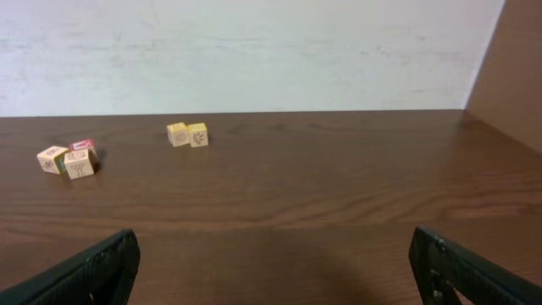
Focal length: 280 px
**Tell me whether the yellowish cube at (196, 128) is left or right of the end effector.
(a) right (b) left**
(b) left

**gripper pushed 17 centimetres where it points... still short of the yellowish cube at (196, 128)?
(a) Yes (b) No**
(a) Yes

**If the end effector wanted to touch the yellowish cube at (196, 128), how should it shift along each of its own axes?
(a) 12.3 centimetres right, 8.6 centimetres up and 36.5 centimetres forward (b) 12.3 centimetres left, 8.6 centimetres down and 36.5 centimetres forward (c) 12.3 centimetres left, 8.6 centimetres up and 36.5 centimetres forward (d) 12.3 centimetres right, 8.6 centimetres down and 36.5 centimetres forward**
(b) 12.3 centimetres left, 8.6 centimetres down and 36.5 centimetres forward

